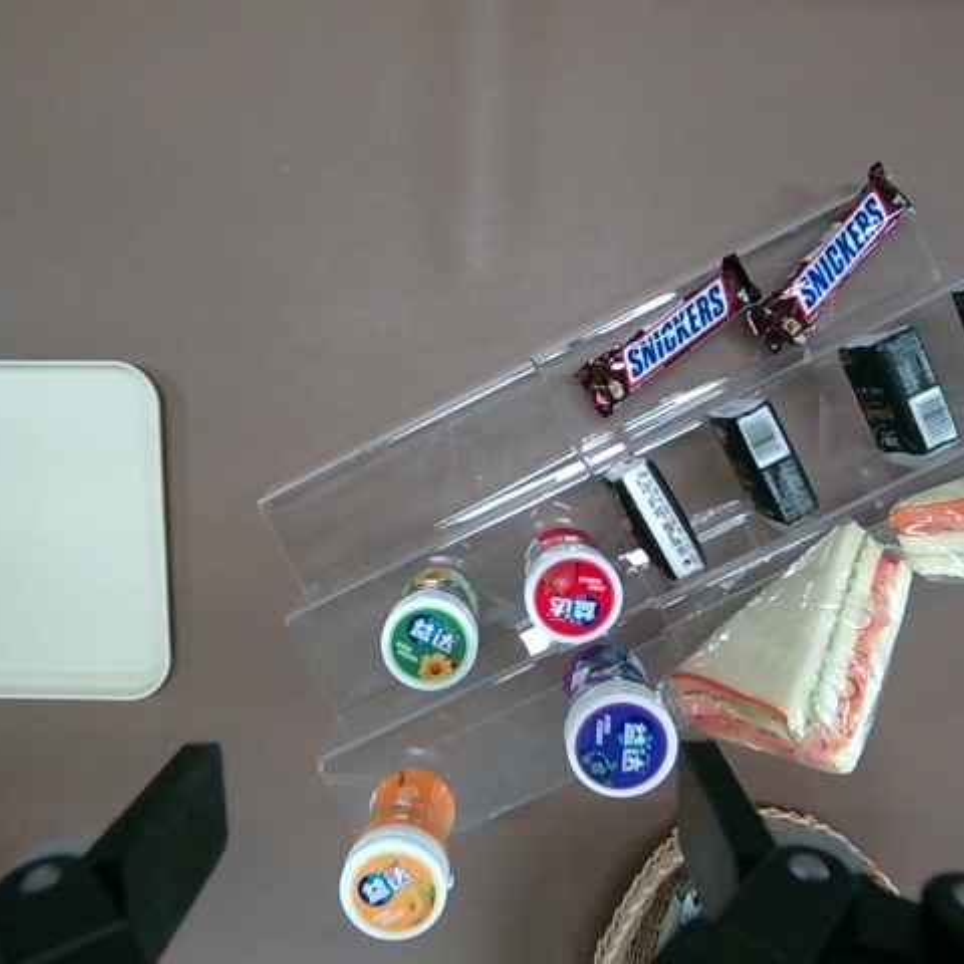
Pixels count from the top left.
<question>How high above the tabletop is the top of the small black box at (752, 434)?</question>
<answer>14.0 cm.</answer>
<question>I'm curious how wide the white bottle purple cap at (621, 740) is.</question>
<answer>5.1 cm.</answer>
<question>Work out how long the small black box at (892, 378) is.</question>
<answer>7.5 cm.</answer>
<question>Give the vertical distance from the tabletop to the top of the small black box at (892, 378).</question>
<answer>14.0 cm.</answer>
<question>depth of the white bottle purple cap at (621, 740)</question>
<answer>37.4 cm.</answer>
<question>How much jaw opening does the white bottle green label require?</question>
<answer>4.3 cm.</answer>
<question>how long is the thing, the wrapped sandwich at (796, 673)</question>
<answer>13.4 cm.</answer>
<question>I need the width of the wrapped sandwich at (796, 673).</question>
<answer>8.7 cm.</answer>
